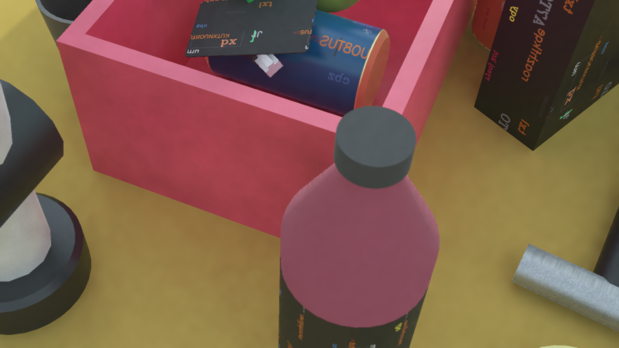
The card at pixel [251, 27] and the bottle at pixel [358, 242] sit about 26.3 cm from each other.
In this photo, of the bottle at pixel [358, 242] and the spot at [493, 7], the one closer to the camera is the bottle at pixel [358, 242].
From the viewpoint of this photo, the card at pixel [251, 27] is 53.3 cm away.
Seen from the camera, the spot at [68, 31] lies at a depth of 45.7 cm.
